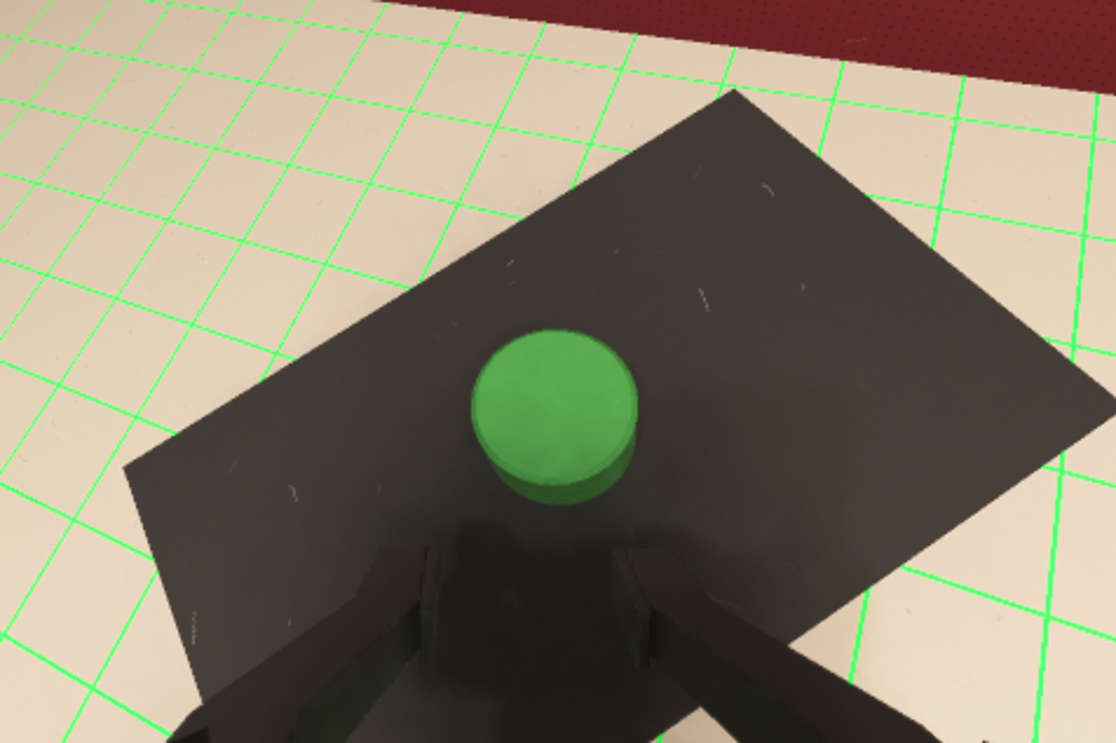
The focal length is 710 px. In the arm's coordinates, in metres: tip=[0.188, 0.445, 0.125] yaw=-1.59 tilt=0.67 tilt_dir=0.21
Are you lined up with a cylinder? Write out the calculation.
Cylinder: at (556, 416)
Spot straight below the gripper: (543, 595)
Error right in the picture ≈ 0.007 m
Error up in the picture ≈ 0.038 m
Picture right, in the arm's axes = (cos(yaw), sin(yaw)) = (cos(-1.59), sin(-1.59)) = (-0.019, -1.000)
Picture up, in the arm's axes = (-sin(yaw), cos(yaw)) = (1.000, -0.019)
Move = error right · picture right + error up · picture up = 0.007 · (-0.019, -1.000) + 0.038 · (1.000, -0.019) = (0.038, -0.008) m
Target = tip + move = (0.188, 0.445) + (0.038, -0.008) = (0.226, 0.437) m
Length of the move = √(0.038² + (-0.008)²) = 0.039 m
Lined up (within 0.02 m)? 0.039 ≥ 0.02, so no
